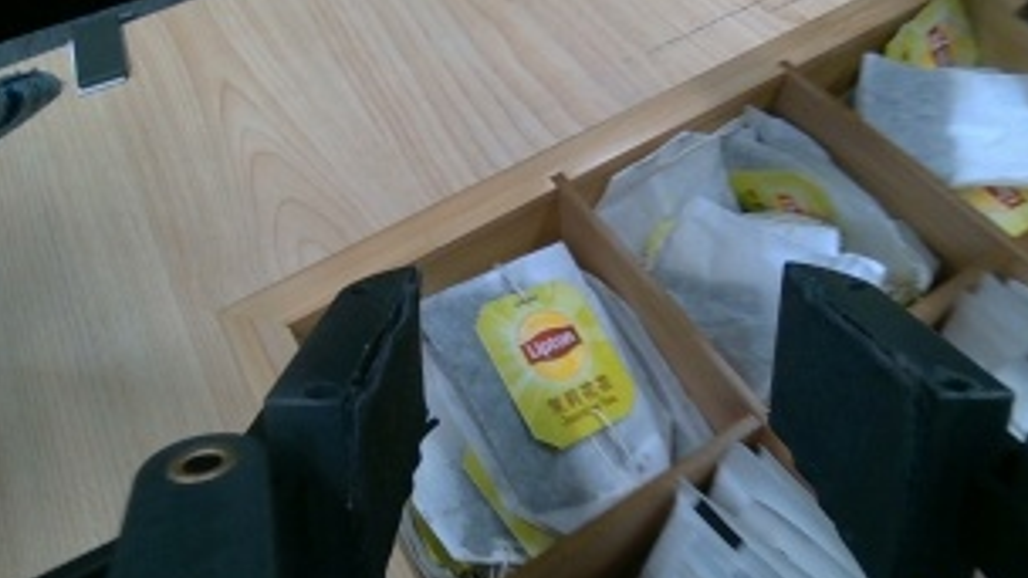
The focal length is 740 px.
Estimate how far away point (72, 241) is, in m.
0.265
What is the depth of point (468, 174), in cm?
27.1
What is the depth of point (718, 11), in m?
0.317
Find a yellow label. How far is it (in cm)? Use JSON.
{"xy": [556, 356], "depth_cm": 15.1}
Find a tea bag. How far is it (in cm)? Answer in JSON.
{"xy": [566, 430], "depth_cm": 14.4}
